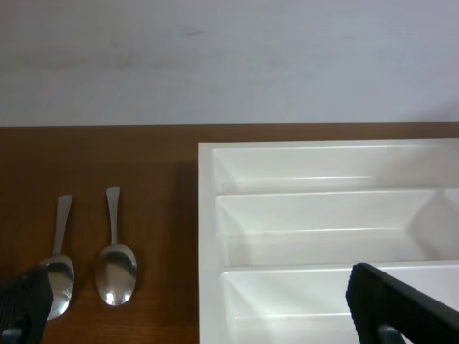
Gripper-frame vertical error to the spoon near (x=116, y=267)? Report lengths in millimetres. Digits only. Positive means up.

-142

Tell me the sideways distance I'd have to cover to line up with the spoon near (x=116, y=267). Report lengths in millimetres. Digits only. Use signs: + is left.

82

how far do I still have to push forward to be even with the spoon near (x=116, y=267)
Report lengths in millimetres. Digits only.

157

